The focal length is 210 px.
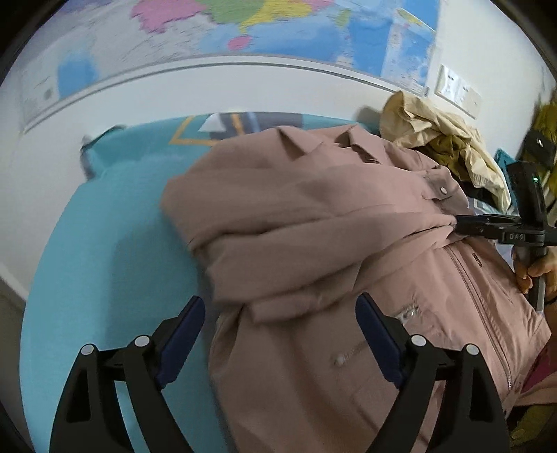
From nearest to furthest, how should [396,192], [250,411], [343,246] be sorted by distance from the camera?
[250,411] → [343,246] → [396,192]

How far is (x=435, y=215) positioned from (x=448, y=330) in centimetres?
13.0

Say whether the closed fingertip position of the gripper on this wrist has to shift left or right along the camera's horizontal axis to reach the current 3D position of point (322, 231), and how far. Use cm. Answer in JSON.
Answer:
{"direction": "right", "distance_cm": 3.1}

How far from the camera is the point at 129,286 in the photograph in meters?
0.14

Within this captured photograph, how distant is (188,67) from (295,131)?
21.1 cm

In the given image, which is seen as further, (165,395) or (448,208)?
(448,208)

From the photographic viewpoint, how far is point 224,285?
0.416 feet

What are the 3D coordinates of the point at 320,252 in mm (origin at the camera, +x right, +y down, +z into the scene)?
(28, 7, 142)

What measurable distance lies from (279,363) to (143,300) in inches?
4.42

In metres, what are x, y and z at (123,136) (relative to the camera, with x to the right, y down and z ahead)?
(-0.271, -0.182, 0.269)

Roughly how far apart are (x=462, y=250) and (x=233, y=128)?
396 mm

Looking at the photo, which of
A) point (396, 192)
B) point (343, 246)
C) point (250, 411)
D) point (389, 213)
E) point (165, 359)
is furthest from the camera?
point (396, 192)

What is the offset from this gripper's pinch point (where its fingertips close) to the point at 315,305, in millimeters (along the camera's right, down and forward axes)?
(25, 8, 7)

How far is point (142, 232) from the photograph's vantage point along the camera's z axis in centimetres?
18.2

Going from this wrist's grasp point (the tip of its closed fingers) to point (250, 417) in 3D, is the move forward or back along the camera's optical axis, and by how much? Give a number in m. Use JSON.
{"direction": "back", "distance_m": 0.041}

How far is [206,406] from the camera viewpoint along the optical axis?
3.86 inches

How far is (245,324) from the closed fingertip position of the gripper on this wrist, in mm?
26

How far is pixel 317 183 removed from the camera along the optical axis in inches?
7.60

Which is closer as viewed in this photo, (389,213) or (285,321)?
(285,321)

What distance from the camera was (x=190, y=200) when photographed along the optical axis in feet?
0.52

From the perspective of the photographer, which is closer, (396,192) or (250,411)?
(250,411)

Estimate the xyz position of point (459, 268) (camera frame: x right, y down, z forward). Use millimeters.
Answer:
(218, 33, 189)

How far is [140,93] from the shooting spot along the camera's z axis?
0.785 ft

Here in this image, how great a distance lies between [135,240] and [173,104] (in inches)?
9.96

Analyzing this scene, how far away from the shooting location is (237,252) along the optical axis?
136 millimetres

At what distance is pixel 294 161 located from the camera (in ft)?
0.80

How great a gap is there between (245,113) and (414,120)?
301 millimetres
